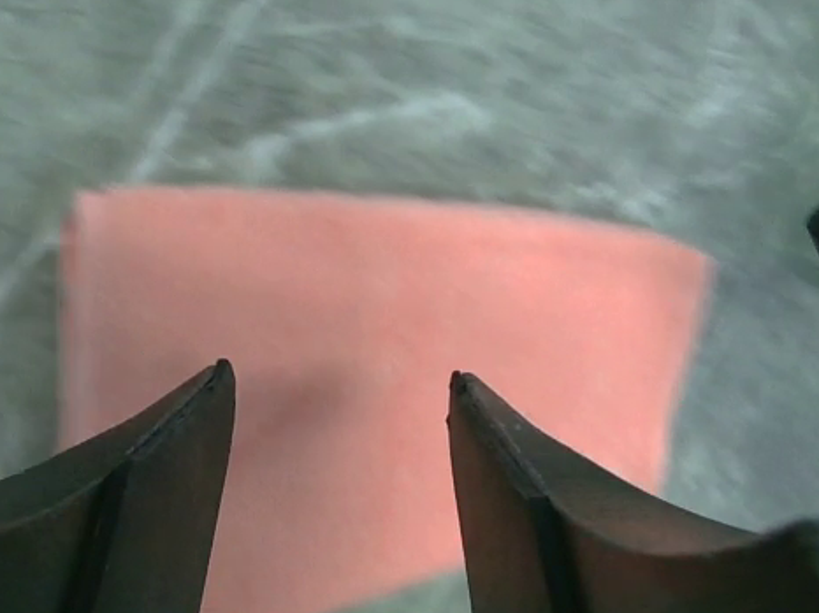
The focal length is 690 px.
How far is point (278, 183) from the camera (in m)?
0.211
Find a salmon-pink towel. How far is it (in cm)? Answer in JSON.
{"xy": [343, 306], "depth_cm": 20.9}
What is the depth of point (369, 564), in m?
0.229
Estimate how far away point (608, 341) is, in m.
0.274
